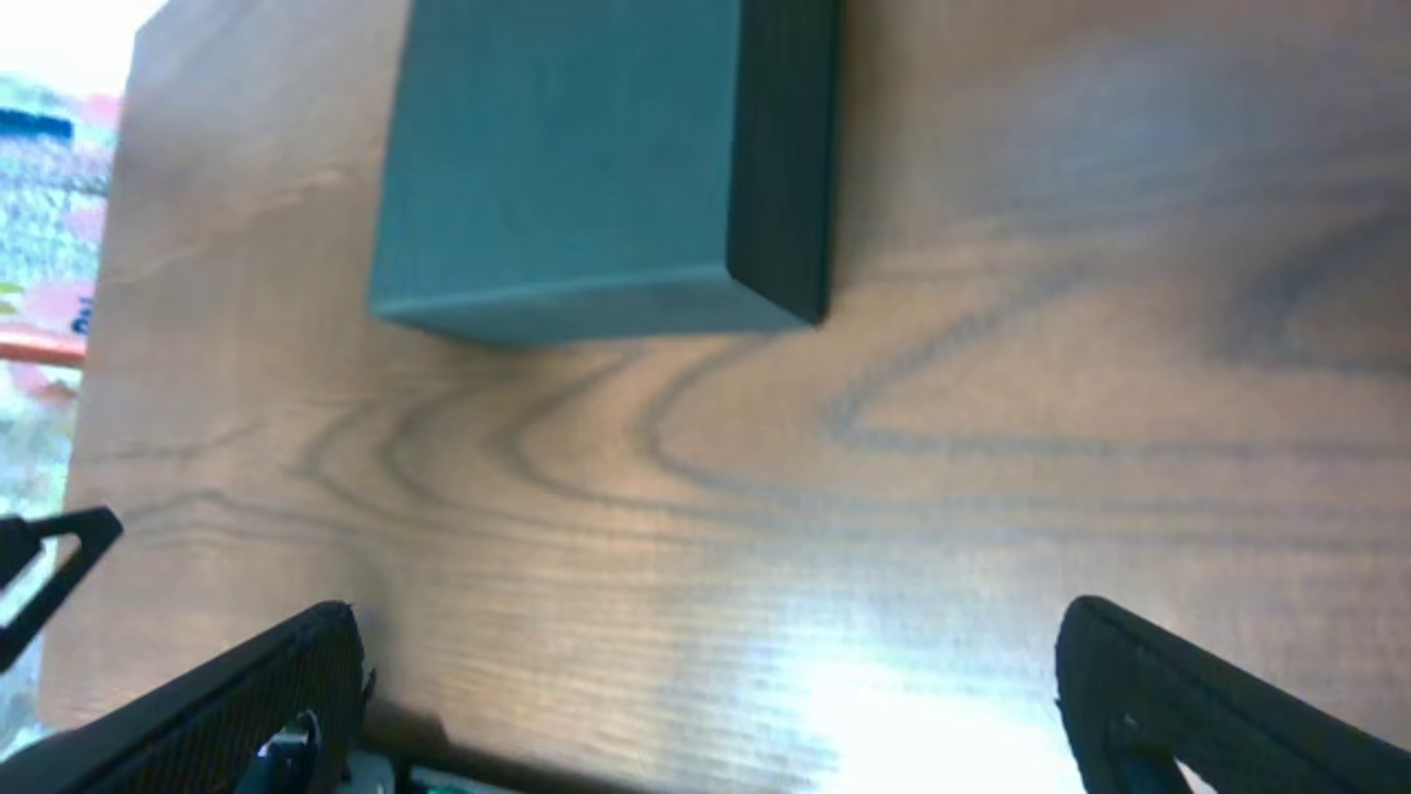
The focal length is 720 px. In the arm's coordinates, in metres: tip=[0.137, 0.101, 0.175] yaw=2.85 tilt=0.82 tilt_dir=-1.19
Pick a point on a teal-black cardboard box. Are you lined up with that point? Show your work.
Teal-black cardboard box: at (609, 173)
Where the gripper would land if lowered straight down: (1001, 573)
Error right in the picture ≈ -0.109 m
Error up in the picture ≈ 0.145 m
Picture right, in the arm's axes = (cos(yaw), sin(yaw)) = (cos(2.85), sin(2.85)) = (-0.958, 0.287)
Picture up, in the arm's axes = (-sin(yaw), cos(yaw)) = (-0.287, -0.958)
Move = error right × picture right + error up × picture up = -0.109 × (-0.958, 0.287) + 0.145 × (-0.287, -0.958) = (0.063, -0.170) m
Goal = tip + move = (0.137, 0.101) + (0.063, -0.170) = (0.200, -0.069) m
Length of the move = √(0.063² + (-0.170)²) = 0.181 m
Lined up (within 0.02 m)? 0.181 ≥ 0.02, so no
